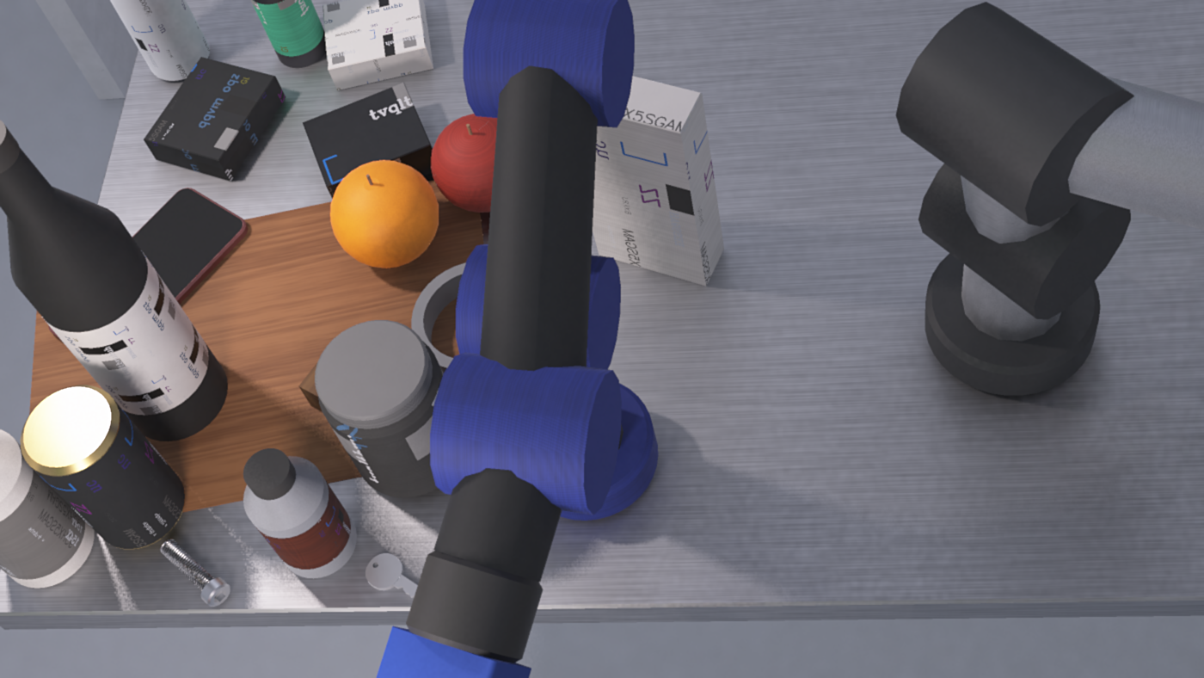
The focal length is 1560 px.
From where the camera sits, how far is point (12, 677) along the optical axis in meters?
2.077

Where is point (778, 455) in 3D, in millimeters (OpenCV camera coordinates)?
(119, 78, 1051)

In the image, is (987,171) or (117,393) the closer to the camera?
(987,171)

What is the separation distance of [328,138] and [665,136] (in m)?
0.339

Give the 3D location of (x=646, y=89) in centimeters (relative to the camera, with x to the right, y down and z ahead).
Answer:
(2.9, -16.1, 100.6)

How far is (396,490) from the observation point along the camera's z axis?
1.059m

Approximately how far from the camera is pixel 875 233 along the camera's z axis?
113.3 cm

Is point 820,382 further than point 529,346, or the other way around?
point 820,382

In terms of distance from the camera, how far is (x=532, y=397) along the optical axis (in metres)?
0.760

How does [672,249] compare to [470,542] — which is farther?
[672,249]

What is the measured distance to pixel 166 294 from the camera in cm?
104.8

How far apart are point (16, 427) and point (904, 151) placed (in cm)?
158.3

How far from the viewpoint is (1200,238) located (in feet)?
3.578

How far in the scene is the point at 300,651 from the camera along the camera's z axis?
203.5 cm

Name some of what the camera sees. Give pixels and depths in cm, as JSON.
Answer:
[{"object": "jar", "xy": [382, 403], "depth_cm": 98.5}, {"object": "box", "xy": [658, 185], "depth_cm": 104.5}]

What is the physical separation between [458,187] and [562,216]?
35.3cm

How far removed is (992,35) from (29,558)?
0.699 m

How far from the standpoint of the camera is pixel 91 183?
2.519 metres
